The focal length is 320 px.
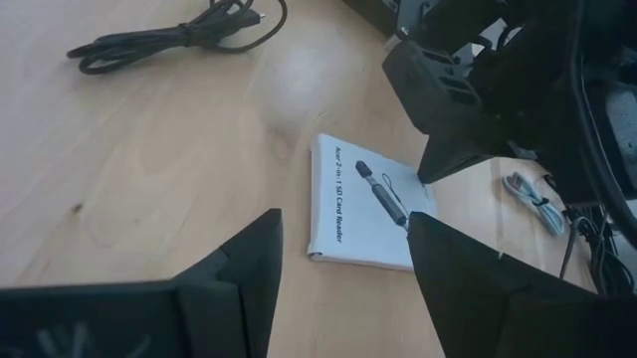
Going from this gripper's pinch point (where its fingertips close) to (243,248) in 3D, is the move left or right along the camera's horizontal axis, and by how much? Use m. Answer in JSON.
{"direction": "left", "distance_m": 0.028}

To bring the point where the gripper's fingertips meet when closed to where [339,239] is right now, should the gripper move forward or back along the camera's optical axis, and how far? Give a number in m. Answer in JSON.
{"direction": "forward", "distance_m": 0.093}

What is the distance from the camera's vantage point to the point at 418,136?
31.7cm

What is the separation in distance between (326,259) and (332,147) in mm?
76

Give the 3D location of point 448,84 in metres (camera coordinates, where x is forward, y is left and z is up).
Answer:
(0.174, -0.071, 0.051)

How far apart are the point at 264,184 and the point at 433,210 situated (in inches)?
5.95

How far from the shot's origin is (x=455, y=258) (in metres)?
0.080

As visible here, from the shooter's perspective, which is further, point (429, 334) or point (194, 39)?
point (429, 334)

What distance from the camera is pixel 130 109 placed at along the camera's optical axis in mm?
173

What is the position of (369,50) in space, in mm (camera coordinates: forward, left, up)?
(326, -53, 130)

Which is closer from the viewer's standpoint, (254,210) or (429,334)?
(254,210)

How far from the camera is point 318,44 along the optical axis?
0.929ft

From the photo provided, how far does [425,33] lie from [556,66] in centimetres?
20.2

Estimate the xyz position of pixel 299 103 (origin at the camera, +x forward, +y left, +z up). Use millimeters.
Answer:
(244, 14, 56)

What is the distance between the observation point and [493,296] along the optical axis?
0.067 meters

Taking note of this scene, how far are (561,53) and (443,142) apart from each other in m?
0.090

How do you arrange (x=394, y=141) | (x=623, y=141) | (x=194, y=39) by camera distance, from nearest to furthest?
(x=623, y=141) → (x=194, y=39) → (x=394, y=141)

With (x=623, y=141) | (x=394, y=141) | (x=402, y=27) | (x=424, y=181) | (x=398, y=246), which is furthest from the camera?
(x=402, y=27)

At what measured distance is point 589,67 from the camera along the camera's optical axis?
164 mm

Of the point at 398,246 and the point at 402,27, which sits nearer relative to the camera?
the point at 398,246

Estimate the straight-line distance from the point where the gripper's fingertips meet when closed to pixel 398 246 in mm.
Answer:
131

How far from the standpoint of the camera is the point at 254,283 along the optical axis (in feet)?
0.249

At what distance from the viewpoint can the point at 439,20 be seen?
34.1 cm

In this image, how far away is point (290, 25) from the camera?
272 millimetres

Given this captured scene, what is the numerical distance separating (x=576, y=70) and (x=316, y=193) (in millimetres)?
156

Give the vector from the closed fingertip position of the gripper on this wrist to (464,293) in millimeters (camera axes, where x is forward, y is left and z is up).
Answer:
(-32, -25, -9)

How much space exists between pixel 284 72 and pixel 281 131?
5.4 centimetres
